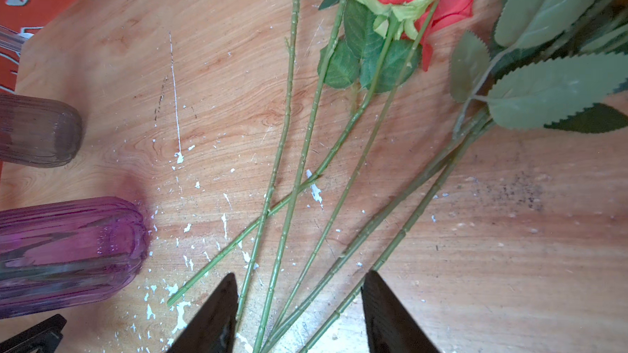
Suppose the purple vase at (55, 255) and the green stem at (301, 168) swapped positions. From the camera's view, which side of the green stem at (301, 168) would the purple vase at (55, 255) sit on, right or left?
Right

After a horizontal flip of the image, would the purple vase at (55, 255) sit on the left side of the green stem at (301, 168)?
No

